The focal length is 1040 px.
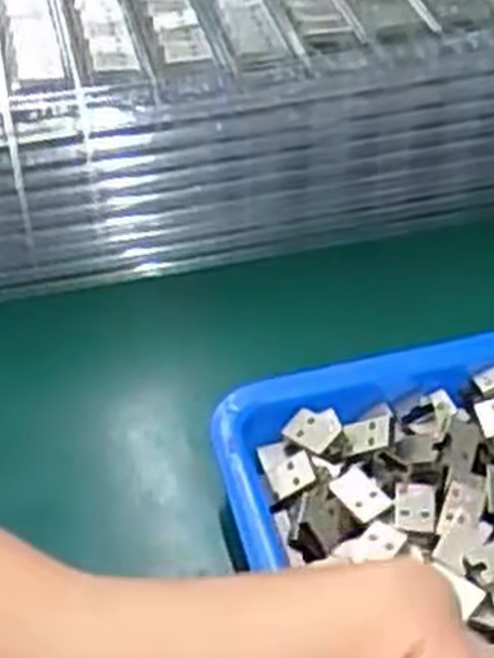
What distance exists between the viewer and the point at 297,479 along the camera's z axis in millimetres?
323

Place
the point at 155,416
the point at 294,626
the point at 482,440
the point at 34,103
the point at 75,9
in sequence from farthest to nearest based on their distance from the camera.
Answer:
the point at 155,416
the point at 75,9
the point at 34,103
the point at 482,440
the point at 294,626

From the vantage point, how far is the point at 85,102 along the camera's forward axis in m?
0.387

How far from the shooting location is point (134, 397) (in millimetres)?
495

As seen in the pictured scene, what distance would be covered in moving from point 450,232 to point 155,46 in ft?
0.479

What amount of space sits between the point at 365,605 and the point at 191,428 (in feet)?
1.047

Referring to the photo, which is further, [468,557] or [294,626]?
[468,557]

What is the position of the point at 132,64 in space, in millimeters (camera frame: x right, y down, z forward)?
(-44, -100, 406)

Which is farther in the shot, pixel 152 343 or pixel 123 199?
pixel 152 343

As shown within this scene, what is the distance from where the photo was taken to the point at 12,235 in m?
0.410

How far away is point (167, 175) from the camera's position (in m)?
0.408

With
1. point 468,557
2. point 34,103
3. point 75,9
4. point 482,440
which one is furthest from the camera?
point 75,9

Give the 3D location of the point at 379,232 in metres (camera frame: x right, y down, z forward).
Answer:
(0.056, -0.040, 0.448)

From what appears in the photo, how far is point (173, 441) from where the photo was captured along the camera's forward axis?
510 millimetres

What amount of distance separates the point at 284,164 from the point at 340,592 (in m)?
0.254

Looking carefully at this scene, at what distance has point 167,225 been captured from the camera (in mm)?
424

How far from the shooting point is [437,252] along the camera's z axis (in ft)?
1.494

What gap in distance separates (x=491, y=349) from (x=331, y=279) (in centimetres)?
10.9

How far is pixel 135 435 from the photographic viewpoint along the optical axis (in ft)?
1.677

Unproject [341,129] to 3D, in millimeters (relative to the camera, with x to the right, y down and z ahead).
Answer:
(37, -77, 414)

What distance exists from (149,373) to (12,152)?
13.4 centimetres

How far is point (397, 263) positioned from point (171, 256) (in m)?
0.098

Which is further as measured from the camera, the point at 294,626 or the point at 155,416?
the point at 155,416
